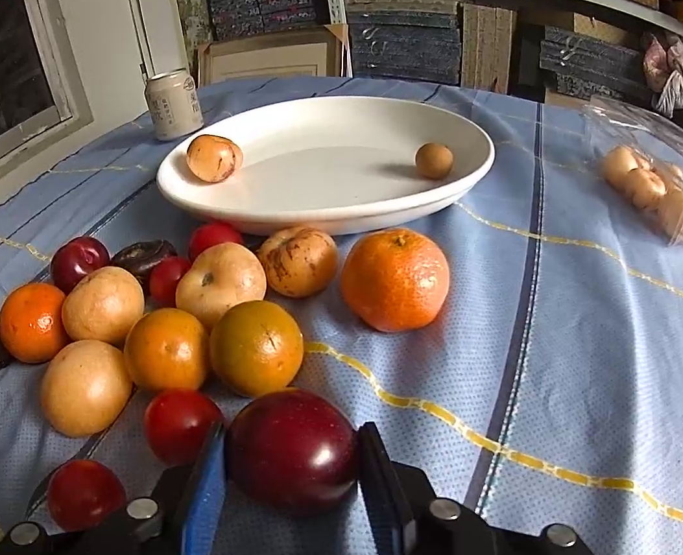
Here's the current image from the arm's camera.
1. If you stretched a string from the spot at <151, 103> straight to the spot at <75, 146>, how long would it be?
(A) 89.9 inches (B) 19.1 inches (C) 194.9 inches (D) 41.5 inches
(D)
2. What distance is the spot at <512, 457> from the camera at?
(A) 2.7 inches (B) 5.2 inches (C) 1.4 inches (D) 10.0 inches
(B)
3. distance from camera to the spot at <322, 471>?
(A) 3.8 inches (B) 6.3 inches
(A)
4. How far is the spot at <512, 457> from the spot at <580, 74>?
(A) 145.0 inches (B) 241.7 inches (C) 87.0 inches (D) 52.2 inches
(D)
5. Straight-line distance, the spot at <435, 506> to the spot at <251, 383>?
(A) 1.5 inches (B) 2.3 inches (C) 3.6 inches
(C)
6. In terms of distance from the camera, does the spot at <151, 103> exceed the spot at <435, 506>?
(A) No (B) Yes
(B)
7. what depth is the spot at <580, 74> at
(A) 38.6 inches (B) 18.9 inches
(A)
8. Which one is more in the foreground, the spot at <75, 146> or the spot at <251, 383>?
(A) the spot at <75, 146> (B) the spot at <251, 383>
(B)
